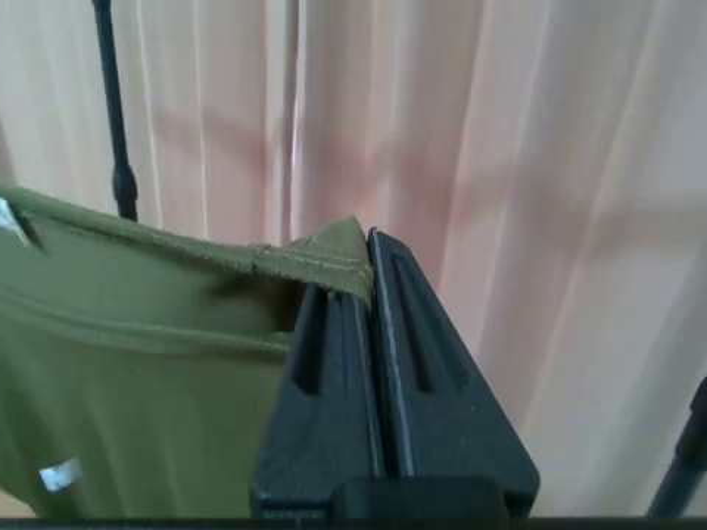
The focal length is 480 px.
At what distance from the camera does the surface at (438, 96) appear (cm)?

Approx. 65.0 centimeters

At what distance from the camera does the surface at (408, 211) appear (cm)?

Approx. 74.2 centimeters

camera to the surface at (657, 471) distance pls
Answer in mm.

Approx. 764 millimeters

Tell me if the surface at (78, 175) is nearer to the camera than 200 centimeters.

Yes

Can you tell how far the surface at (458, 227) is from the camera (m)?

Approx. 0.738 meters

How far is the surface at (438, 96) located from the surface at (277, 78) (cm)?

Approx. 26.5 centimeters

